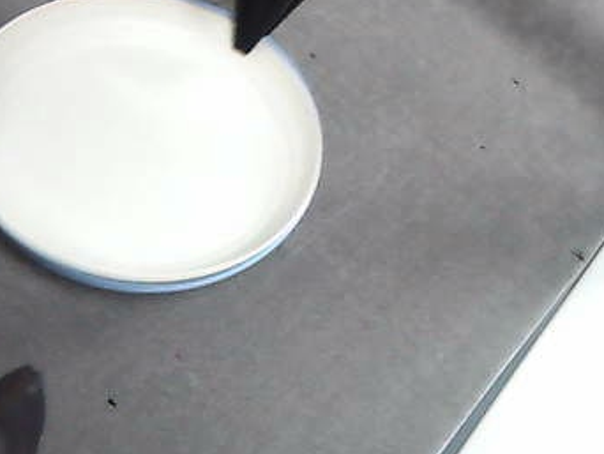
Which is closer to the camera if you compare point (364,110) and point (278,237)?
point (278,237)
Find the depth of point (578,352). I need it in mm.
about 511 mm
Estimate the camera's range to point (578,437). I need it in mm.
about 480 mm
Which is the more distant of point (13,69) and point (234,403)?
point (13,69)
